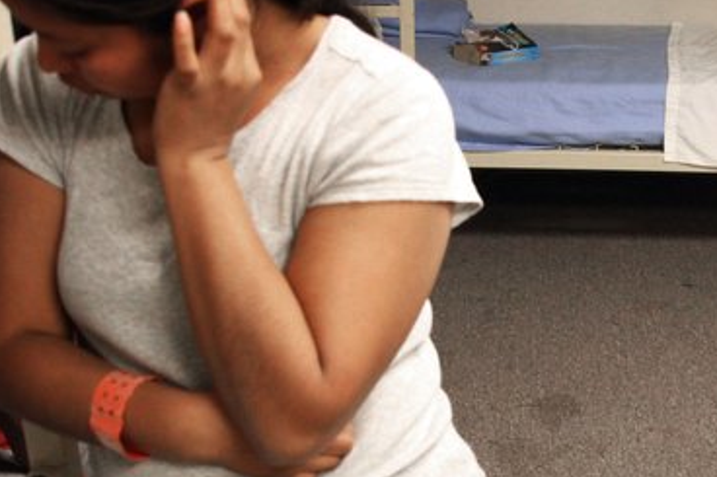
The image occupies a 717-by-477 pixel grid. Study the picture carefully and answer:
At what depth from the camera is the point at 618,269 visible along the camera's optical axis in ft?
10.3

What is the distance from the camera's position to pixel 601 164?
298 centimetres

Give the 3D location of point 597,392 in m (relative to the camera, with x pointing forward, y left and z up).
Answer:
(2.53, -0.54, -0.35)

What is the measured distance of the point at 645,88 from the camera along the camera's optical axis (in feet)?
9.65

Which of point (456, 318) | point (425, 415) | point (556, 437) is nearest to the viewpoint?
point (425, 415)

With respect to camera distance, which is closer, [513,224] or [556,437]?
[556,437]

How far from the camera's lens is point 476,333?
282 cm

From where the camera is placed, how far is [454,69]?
3134mm

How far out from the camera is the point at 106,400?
892 millimetres

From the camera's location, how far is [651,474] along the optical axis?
2.23 metres

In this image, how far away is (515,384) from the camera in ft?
8.48

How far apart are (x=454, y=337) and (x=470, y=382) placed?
0.23 metres

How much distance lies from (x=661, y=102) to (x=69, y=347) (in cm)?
229

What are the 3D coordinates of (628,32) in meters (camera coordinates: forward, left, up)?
(3.57, -0.85, 0.66)

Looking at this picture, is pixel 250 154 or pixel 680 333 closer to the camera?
pixel 250 154

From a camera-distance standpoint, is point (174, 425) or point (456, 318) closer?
point (174, 425)

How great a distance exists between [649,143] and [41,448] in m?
2.12

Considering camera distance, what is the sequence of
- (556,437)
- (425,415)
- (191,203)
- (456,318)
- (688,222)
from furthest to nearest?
(688,222) → (456,318) → (556,437) → (425,415) → (191,203)

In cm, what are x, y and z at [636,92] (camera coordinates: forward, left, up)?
(294, -73, 39)

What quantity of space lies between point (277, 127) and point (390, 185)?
0.10m

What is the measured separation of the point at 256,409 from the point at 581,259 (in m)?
2.50

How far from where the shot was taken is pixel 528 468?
227cm

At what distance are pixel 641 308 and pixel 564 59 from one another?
769 mm
